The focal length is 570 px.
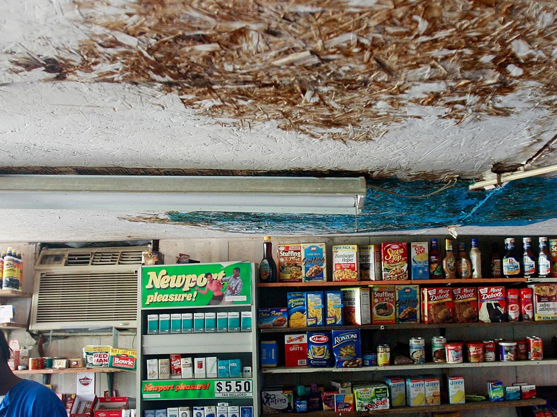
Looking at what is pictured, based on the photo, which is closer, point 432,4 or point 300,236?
point 432,4

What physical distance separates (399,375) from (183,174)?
2835mm

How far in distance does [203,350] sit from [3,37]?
3.17 m

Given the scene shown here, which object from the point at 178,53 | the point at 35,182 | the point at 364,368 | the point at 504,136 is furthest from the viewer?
the point at 364,368

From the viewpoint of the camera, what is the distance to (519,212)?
378cm

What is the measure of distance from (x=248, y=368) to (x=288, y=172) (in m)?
2.05

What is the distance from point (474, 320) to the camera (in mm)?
4506

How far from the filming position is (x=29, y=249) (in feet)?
16.8

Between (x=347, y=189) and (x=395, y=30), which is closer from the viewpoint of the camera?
(x=395, y=30)

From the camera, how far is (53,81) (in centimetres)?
173

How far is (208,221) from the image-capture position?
4012mm

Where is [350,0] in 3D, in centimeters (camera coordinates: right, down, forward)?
(16, -46, 130)

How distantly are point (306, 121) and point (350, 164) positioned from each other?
62 centimetres

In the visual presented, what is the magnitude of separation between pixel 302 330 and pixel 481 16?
348cm

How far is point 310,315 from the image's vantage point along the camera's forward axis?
4500 mm

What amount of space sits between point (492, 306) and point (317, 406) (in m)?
1.61

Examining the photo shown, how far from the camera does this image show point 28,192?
8.80 ft

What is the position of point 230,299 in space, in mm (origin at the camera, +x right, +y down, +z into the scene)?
(-358, 699, 4324)

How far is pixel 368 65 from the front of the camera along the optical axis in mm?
1627

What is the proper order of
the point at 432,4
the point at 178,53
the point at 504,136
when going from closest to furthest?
the point at 432,4 < the point at 178,53 < the point at 504,136

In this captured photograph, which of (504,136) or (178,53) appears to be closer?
(178,53)

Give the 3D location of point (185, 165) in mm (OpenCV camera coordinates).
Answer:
(-417, -192, 2631)

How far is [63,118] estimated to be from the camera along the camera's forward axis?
2030 mm
